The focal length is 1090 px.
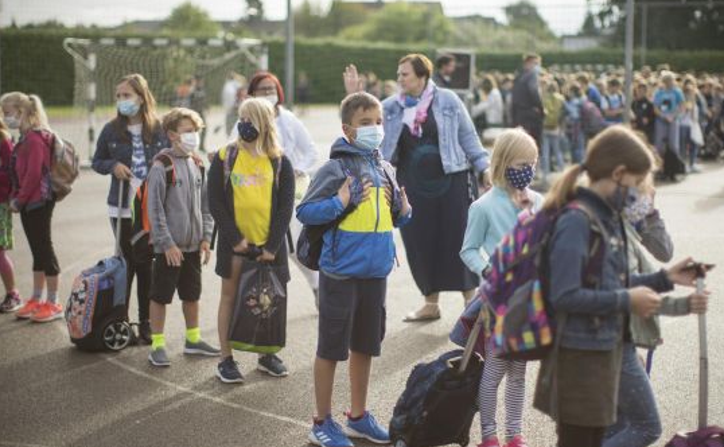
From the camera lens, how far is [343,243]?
571cm

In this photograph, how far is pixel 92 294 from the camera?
7.89 metres

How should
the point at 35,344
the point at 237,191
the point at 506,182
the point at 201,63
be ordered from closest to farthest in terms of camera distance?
the point at 506,182, the point at 237,191, the point at 35,344, the point at 201,63

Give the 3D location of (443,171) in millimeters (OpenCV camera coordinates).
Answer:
(639, -407, 8556)

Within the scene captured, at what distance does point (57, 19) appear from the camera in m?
33.9

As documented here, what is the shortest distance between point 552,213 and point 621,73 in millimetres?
28134

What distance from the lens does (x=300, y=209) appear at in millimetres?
5664

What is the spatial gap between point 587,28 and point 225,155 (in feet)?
136

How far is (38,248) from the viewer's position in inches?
350

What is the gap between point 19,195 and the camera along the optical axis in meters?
8.75

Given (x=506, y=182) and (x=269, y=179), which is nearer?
(x=506, y=182)

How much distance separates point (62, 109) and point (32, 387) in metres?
31.7

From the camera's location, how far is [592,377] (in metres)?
4.03

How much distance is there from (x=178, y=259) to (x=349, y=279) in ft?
6.69

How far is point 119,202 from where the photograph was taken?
8.22 metres

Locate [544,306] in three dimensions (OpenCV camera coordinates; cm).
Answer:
(67, 31, 402)

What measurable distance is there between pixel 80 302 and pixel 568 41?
37.3 m

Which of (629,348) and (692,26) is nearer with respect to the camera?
(629,348)

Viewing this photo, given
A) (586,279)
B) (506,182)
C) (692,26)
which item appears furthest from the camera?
(692,26)

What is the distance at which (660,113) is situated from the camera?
66.7 ft

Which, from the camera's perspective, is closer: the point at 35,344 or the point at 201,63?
the point at 35,344

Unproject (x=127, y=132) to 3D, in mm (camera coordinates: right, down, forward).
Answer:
(-1738, -673, 8120)

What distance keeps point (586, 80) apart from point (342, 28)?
5168cm
